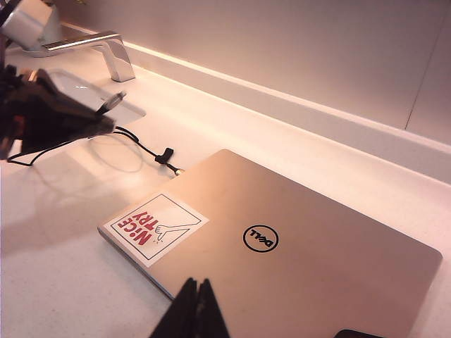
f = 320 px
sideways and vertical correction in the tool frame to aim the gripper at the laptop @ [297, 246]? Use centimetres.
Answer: Go 7.9 centimetres to the right and 17.8 centimetres down.
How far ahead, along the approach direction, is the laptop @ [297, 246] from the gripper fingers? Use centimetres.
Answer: About 19.6 centimetres, forward only.
